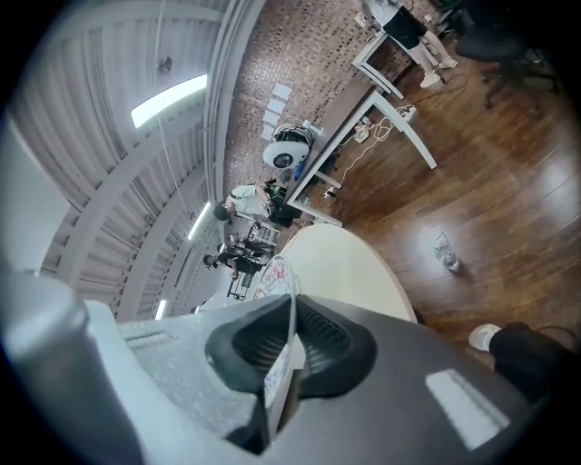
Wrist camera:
- farther from camera: the surface at (339, 294) or the surface at (191, 138)?
= surface at (191, 138)
- From the camera, how far is the surface at (224, 183) in m? Just the number.
= 3.9
- How far away from the viewer does the surface at (384, 196) sit in m? Just the number.
= 1.1
- For this photo, is the surface at (239, 209) or the surface at (236, 127) closer to the camera?
= surface at (239, 209)
